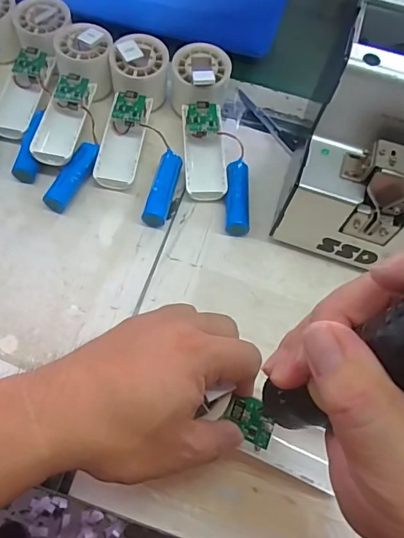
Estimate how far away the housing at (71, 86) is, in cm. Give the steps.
Endpoints: (91, 24), (59, 166)
Physical span ≈ 14.4 cm
Apparent span = sqrt((91 - 59)^2 + (166 - 24)^2) = 146 px
Focal length ≈ 430 px
Distance from the camera = focal length * physical span / apparent span = 430 * 14.4 / 146 = 42.4 cm
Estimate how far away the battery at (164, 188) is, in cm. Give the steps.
Endpoints: (173, 152), (151, 227)
Physical span ≈ 7.2 cm
Apparent span = sqrt((173 - 151)^2 + (227 - 152)^2) = 78 px
Distance from the camera = focal length * physical span / apparent span = 430 * 7.2 / 78 = 39.7 cm
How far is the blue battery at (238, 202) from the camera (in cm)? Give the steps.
Endpoints: (236, 160), (237, 236)
Physical span ≈ 7.1 cm
Apparent span = sqrt((237 - 236)^2 + (236 - 160)^2) = 76 px
Distance from the camera = focal length * physical span / apparent span = 430 * 7.1 / 76 = 40.2 cm
